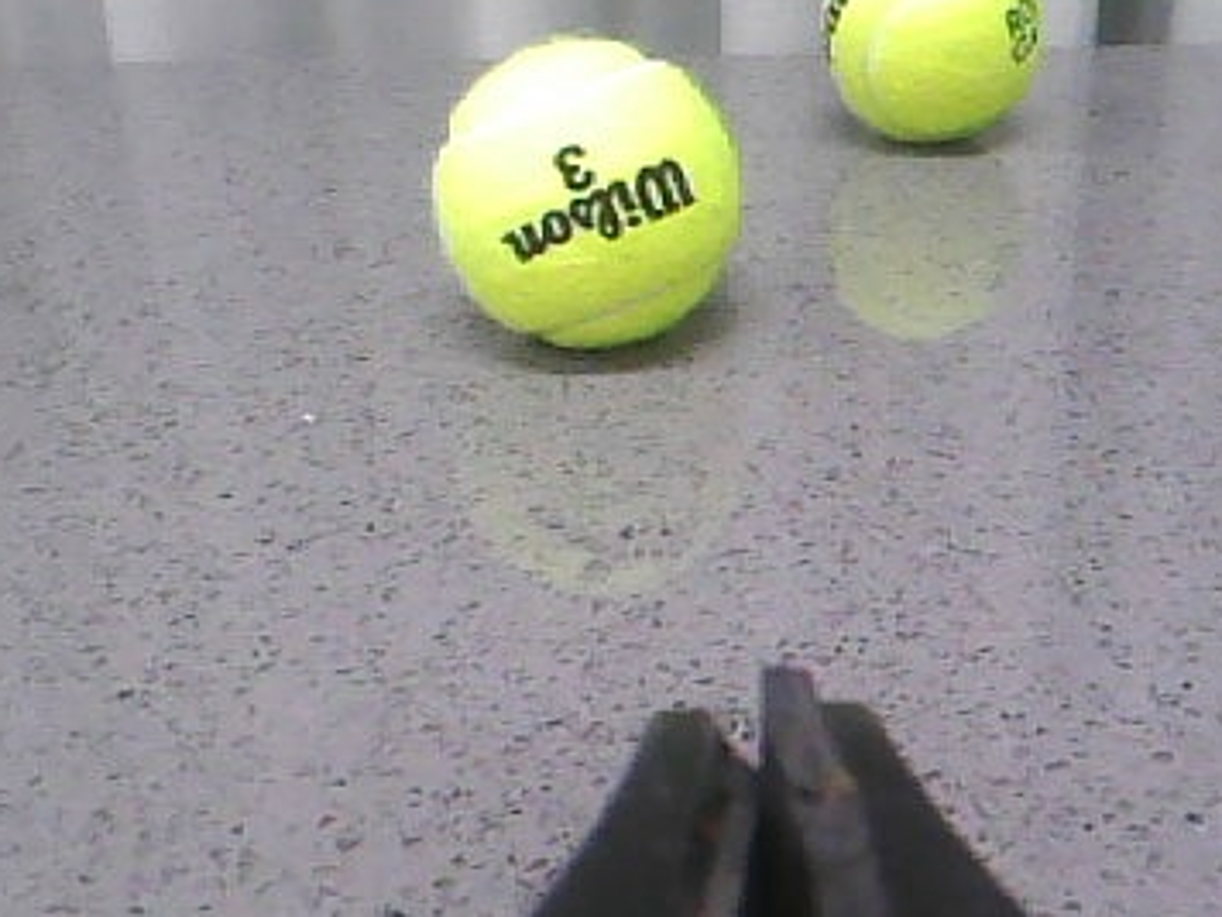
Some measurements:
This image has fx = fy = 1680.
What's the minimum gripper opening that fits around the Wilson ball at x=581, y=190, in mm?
69 mm
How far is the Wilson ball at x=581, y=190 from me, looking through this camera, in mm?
357 mm
